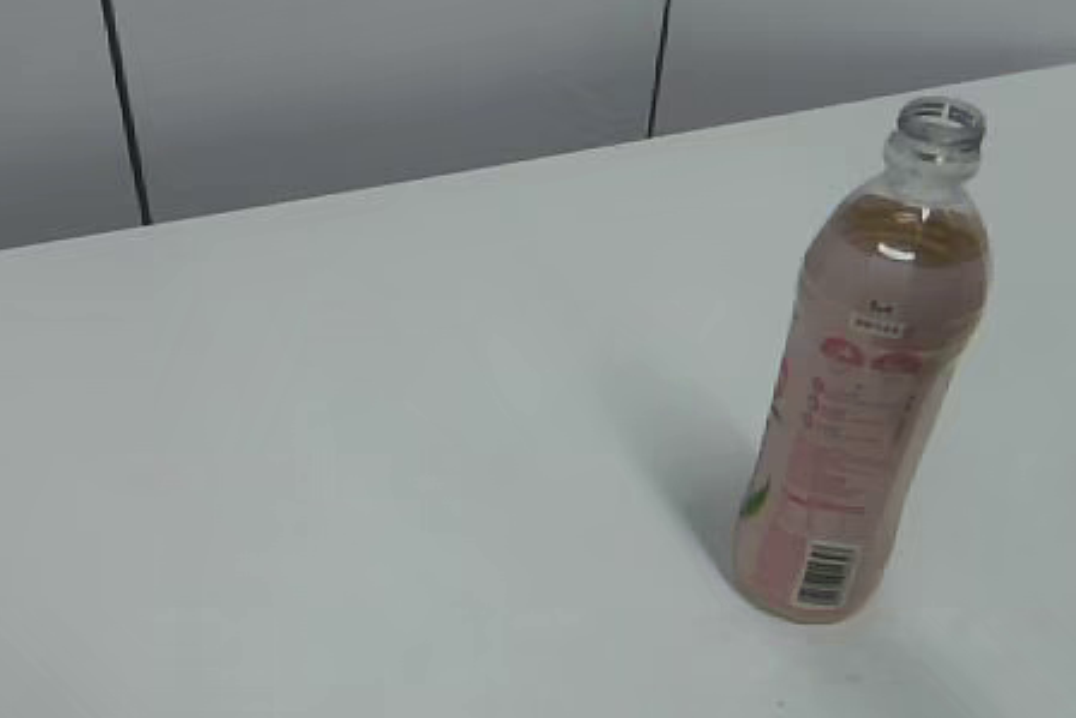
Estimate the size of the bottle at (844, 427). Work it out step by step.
True size ~ 19.8 cm
Edges: (782, 616), (954, 101)
Size in the image = sqrt((954 - 782)**2 + (616 - 101)**2) = 543 px
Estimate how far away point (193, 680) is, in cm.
45.0
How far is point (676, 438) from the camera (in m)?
0.564
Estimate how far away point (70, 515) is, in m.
0.515
